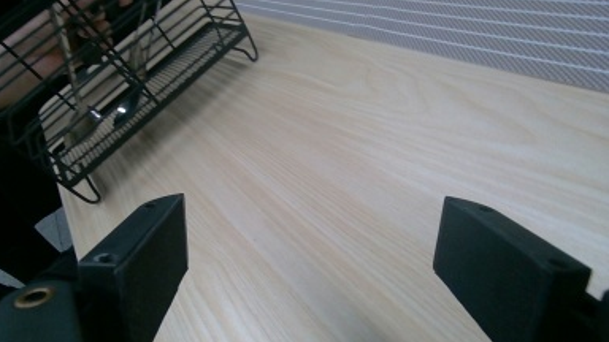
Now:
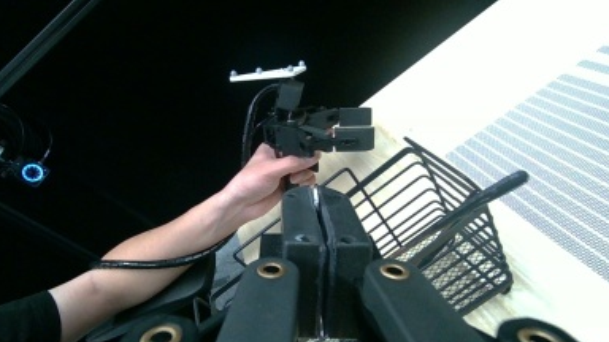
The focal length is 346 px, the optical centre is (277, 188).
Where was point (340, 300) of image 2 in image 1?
on the gripper
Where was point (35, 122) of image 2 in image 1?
out of view
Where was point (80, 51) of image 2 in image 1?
out of view
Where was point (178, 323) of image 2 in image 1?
on the gripper
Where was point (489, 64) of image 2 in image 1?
out of view
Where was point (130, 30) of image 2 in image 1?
out of view
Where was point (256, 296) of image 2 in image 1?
on the gripper
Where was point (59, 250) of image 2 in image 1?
out of view
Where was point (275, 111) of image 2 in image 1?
out of view
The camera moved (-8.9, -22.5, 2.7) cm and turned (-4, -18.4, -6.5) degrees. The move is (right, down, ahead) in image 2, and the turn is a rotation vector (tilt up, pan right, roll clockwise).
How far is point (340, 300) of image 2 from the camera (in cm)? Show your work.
Same point in image 1: it moves with the camera, so can't triangulate
Depth ≈ 8.0 cm
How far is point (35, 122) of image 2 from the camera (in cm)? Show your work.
Same point in image 1: out of view, so can't triangulate
Depth ≈ 101.3 cm
